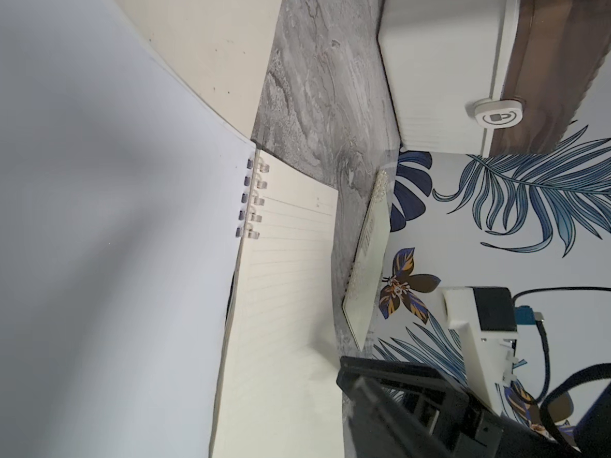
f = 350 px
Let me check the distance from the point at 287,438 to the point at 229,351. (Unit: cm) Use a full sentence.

The point at 287,438 and the point at 229,351 sit about 15.3 cm from each other.

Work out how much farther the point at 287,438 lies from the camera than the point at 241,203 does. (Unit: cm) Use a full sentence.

The distance from the camera to the point at 287,438 exceeds that to the point at 241,203 by 11.9 cm.

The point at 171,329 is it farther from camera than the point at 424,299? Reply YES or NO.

NO

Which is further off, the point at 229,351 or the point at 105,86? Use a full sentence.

Comparing the point at 229,351 with the point at 105,86, the object at greater depth is the point at 229,351.

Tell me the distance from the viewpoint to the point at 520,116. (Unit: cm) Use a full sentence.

Measured from the camera, the point at 520,116 is 53.3 cm away.

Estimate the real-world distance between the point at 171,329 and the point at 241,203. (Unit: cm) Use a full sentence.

The distance of the point at 171,329 from the point at 241,203 is about 7.8 cm.

